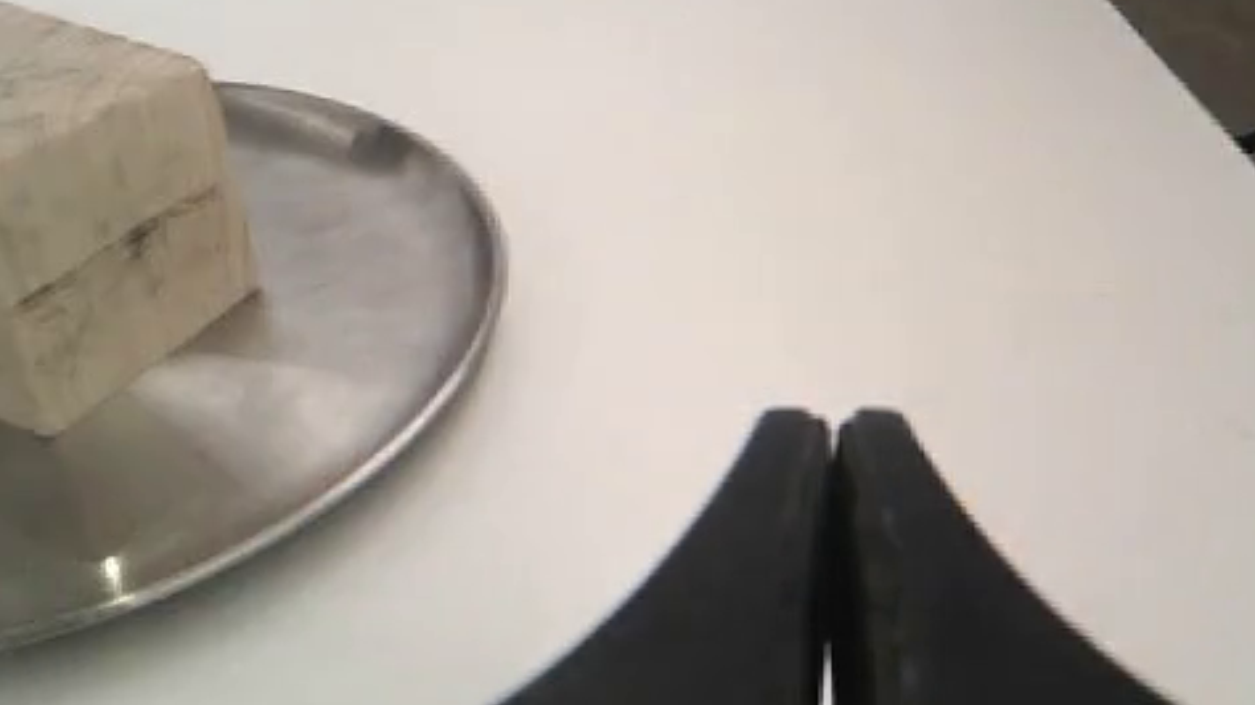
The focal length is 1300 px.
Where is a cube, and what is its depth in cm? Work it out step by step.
Location: (109, 226)
Edges: (113, 35), (113, 393)
Span in the image = 393 − 35 = 358 px
True span ≈ 10.0 cm
Distance = focal length × true span ÷ span in the image = 1300 × 10.0 ÷ 358 = 36.3 cm
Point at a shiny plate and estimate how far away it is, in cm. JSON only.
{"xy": [297, 398], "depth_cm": 37.1}
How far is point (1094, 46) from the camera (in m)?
0.61
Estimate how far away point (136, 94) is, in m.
0.35
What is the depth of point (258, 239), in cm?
43.0
